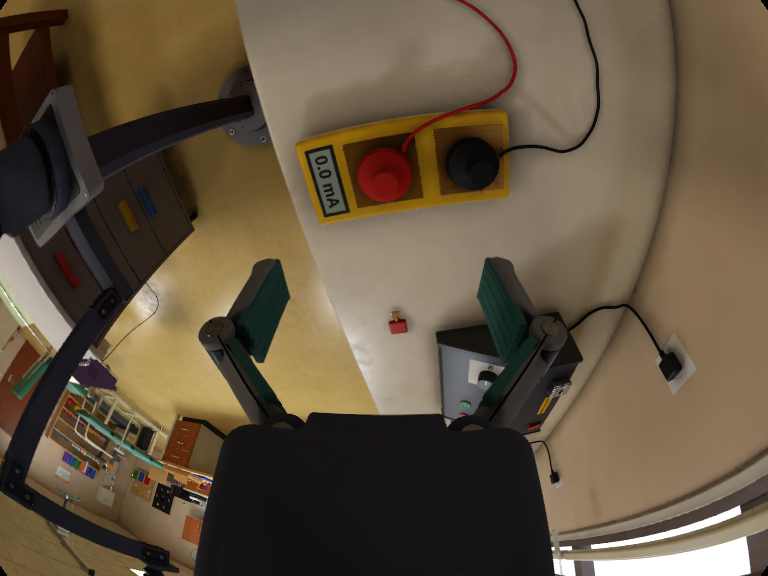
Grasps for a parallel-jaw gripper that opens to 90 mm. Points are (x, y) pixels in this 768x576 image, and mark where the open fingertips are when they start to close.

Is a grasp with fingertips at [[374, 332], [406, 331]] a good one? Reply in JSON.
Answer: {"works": false, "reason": "slips"}

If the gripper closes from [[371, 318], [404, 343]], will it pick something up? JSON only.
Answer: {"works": false, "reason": "slips"}

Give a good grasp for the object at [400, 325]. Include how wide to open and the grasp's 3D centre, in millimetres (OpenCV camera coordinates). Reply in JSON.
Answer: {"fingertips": [[379, 318], [416, 329]], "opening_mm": 65, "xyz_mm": [23, 58, 454]}

